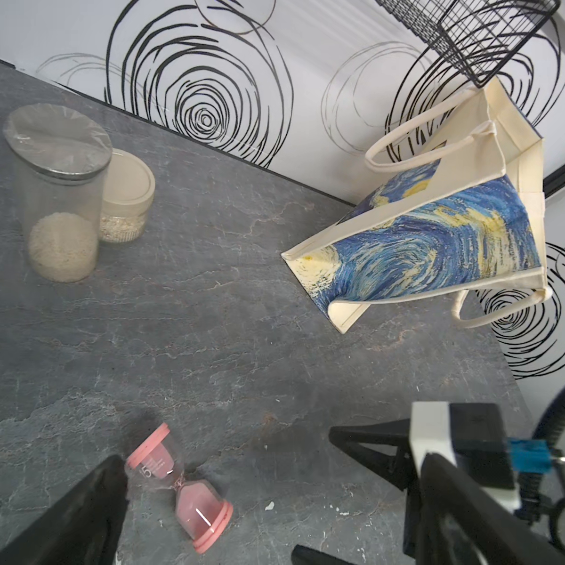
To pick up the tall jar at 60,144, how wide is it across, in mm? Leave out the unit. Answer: 69
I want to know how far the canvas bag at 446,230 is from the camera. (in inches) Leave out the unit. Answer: 15
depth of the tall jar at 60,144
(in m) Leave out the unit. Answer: 0.24
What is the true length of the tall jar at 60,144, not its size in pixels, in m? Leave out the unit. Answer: 0.16
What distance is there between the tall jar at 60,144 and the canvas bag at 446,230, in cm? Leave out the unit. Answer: 40
